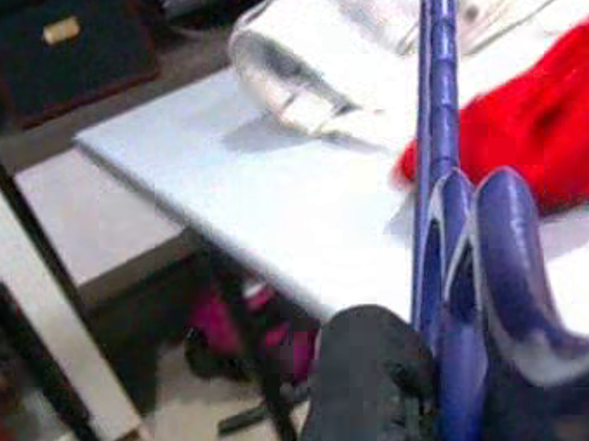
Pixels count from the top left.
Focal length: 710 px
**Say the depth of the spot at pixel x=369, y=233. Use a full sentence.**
The picture puts the spot at pixel x=369, y=233 at a depth of 35.6 cm.

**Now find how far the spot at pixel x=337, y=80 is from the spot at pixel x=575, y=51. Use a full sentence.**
Taking depth into account, the spot at pixel x=575, y=51 and the spot at pixel x=337, y=80 are 17.7 cm apart.

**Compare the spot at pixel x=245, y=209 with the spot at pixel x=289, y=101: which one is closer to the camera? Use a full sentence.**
The spot at pixel x=245, y=209 and the spot at pixel x=289, y=101 differ in depth, and the closer of them is the spot at pixel x=245, y=209.

